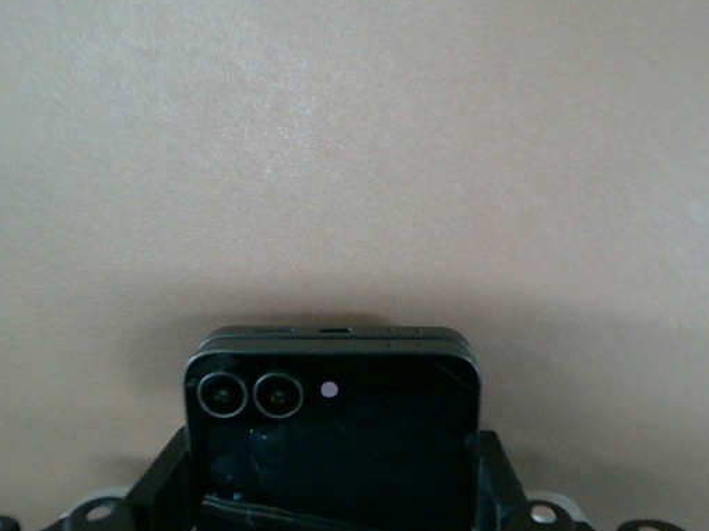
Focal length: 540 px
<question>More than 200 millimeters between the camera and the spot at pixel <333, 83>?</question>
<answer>No.</answer>
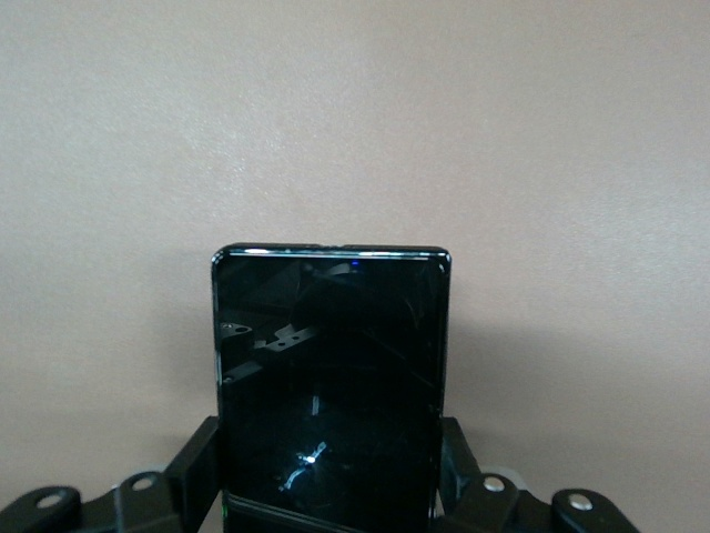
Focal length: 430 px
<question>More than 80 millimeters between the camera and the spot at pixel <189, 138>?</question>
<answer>Yes.</answer>
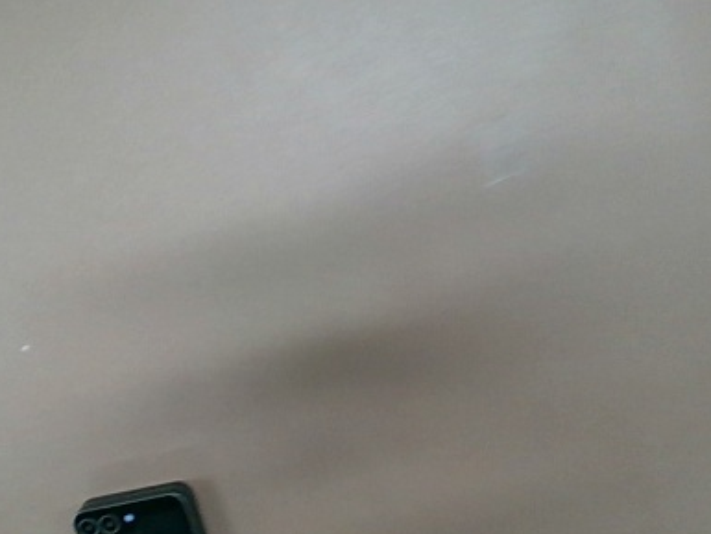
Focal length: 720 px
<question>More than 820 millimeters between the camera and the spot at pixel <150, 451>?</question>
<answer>No.</answer>
